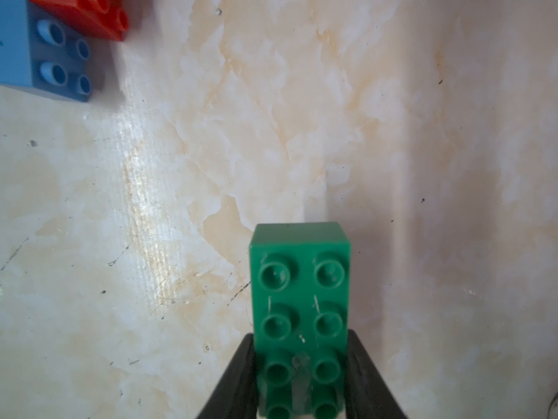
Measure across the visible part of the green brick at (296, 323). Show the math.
Physical size: about 3.1 cm
Endpoints: (253, 324), (347, 322)
Size in pixels = sqrt((347 - 253)^2 + (324 - 322)^2) = 94 px
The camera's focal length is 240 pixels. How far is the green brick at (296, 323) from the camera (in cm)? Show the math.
Distance = focal length * physical size / size in pixels = 240 * 3.1 / 94 = 7.9 cm
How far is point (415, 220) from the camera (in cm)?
17.4
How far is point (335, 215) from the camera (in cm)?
16.5
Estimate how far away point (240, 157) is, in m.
0.151
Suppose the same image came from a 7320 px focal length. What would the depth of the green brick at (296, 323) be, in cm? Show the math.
Distance = focal length * physical size / size in pixels = 7320 * 3.1 / 94 = 241.4 cm
